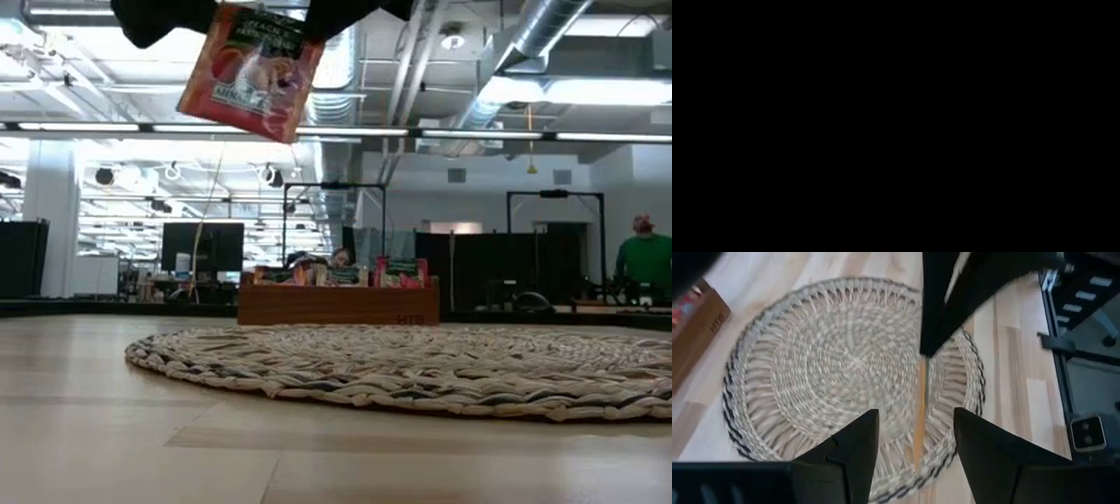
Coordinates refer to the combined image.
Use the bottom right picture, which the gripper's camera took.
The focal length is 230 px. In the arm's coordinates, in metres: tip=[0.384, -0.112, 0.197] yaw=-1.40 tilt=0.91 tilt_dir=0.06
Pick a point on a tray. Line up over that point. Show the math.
Tray: pixel (696, 325)
Going straight down, the gripper lands at: (884, 480)
Gap right in the image ≈ -0.264 m
Gap up in the image ≈ 0.182 m
Image right, in the arm's axes = (cos(yaw), sin(yaw)) = (cos(-1.40), sin(-1.40)) = (0.170, -0.985)
Image up, in the arm's axes = (-sin(yaw), cos(yaw)) = (0.985, 0.170)
Move = gap right × image right + gap up × image up = -0.264 × (0.170, -0.985) + 0.182 × (0.985, 0.170) = (0.134, 0.291) m
Target = tip + move = (0.384, -0.112) + (0.134, 0.291) = (0.518, 0.179) m
Length of the move = √(0.134² + 0.291²) = 0.320 m
Lined up already (within 0.02 m)? 0.320 ≥ 0.02, so no
